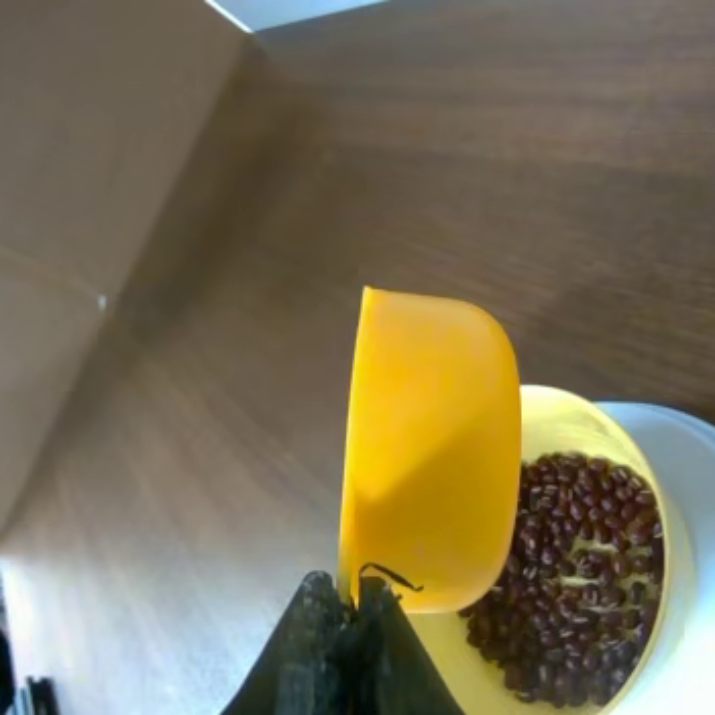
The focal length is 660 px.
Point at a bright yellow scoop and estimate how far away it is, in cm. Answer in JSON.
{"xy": [432, 445], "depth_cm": 10.8}
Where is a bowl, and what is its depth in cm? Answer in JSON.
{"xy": [565, 424], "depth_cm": 24.3}
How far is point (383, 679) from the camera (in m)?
0.063
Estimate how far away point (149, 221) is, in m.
0.907
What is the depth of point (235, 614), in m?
0.461
